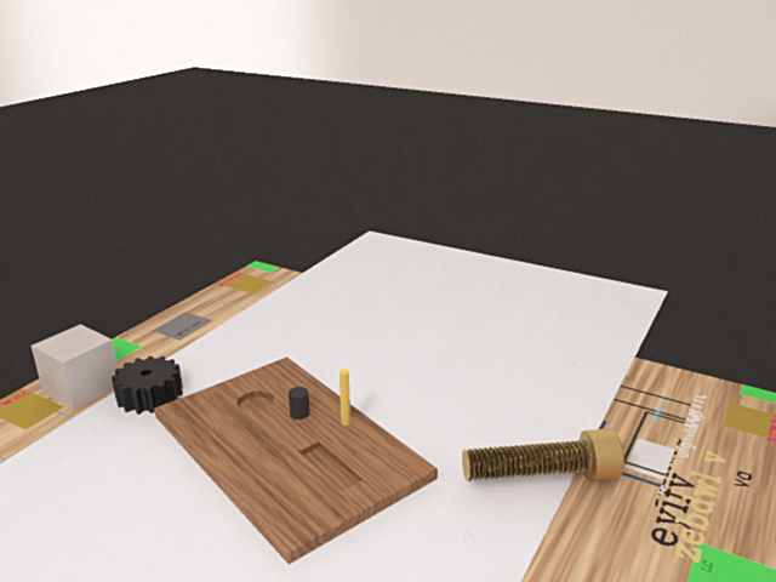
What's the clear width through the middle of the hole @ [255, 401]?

1 inch

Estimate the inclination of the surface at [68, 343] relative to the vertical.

90°

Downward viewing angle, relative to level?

26°

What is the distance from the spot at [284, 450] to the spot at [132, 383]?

5 inches

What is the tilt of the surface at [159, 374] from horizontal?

0°

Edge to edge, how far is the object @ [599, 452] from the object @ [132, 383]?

8 inches

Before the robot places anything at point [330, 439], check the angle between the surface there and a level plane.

0°

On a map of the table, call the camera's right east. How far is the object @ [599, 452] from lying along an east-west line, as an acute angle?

6°

